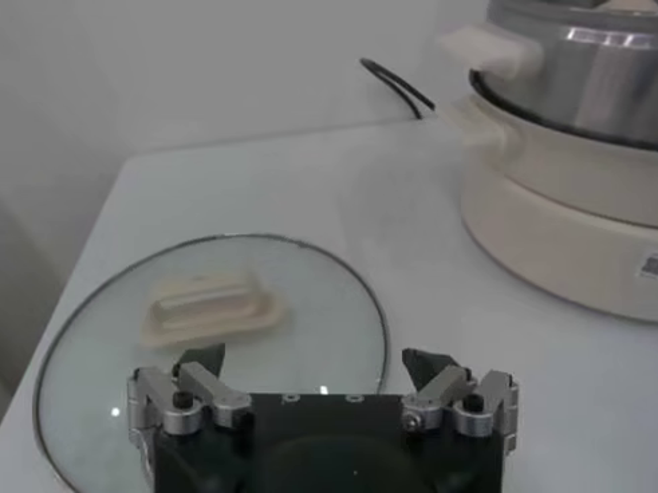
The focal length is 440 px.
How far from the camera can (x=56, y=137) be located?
23.38 inches

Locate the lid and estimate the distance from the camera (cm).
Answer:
(323, 302), 39.1 cm

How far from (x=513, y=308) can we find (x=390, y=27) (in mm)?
420

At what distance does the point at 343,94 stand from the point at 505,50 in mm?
364

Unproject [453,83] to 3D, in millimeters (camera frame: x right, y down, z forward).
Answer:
(185, -243, 675)

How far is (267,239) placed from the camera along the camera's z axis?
0.462 meters

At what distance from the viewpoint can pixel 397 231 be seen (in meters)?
0.478

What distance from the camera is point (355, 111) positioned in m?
0.671

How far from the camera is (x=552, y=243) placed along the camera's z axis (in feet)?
1.198

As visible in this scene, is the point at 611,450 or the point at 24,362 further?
the point at 24,362

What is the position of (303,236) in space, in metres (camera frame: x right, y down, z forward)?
(-0.028, -0.011, 0.473)

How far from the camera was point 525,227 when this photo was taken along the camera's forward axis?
0.379 meters

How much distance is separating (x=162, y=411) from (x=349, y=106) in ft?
1.932

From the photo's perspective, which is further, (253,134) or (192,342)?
(253,134)

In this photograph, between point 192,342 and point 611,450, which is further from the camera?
point 192,342

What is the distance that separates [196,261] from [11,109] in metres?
0.382

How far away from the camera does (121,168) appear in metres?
0.641

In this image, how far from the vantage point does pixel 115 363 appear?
1.112ft
